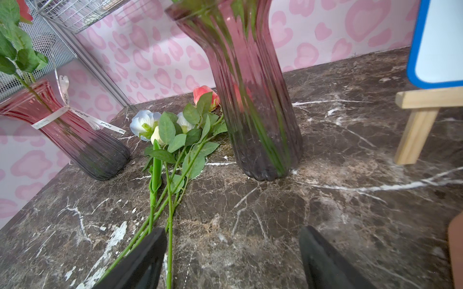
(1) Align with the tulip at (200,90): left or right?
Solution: left
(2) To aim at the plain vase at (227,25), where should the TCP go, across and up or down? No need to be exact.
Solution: left by 0 centimetres, then up by 11 centimetres
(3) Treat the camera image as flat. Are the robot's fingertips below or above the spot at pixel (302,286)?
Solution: above
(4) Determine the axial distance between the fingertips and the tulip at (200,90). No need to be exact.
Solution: 36 centimetres
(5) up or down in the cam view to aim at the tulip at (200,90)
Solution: up
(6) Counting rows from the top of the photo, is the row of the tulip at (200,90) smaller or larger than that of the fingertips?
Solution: smaller
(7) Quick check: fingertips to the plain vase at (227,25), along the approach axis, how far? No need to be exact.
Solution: 9 centimetres
